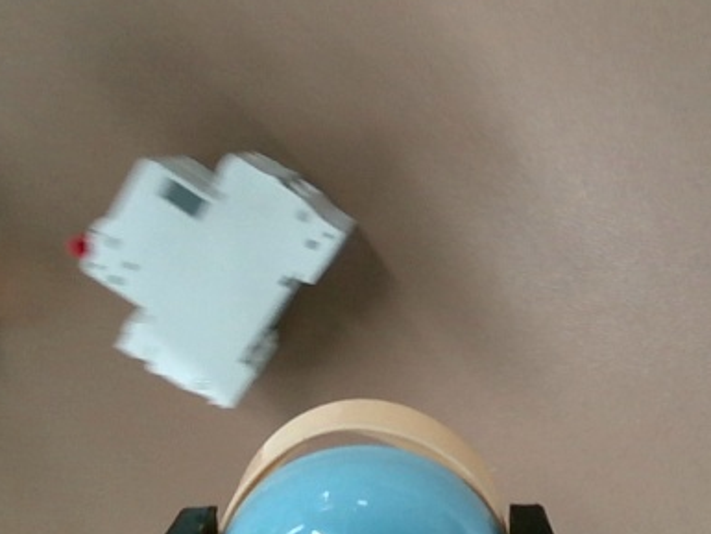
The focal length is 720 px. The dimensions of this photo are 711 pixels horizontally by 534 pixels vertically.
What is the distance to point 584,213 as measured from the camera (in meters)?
0.252

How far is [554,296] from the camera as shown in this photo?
0.258m

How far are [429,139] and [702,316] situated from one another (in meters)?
0.119

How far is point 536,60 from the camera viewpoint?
245 millimetres

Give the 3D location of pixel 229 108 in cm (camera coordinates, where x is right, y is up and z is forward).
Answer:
(-4.5, 5.7, 26.1)

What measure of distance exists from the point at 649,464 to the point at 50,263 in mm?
240

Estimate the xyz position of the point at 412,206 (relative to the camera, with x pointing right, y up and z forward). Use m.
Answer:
(0.021, 0.022, 0.259)

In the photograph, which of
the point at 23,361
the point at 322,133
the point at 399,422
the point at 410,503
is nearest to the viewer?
the point at 410,503

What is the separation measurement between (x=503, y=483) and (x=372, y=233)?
10.9 centimetres

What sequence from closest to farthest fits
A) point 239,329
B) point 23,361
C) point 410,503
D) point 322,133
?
point 410,503 < point 239,329 < point 322,133 < point 23,361

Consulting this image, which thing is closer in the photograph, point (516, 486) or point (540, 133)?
point (540, 133)

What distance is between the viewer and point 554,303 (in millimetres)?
258

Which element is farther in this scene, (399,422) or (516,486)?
(516,486)

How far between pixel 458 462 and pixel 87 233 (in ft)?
0.613

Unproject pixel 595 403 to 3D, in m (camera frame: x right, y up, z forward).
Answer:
(0.091, -0.052, 0.263)

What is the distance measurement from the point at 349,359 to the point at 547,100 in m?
0.119

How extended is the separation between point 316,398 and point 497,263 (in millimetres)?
86

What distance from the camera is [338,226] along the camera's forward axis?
0.235 m

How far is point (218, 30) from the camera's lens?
25.6cm

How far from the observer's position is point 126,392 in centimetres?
28.4

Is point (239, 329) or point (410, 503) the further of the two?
point (239, 329)

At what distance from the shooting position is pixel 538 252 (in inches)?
10.08

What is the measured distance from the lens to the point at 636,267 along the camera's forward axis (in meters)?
0.253
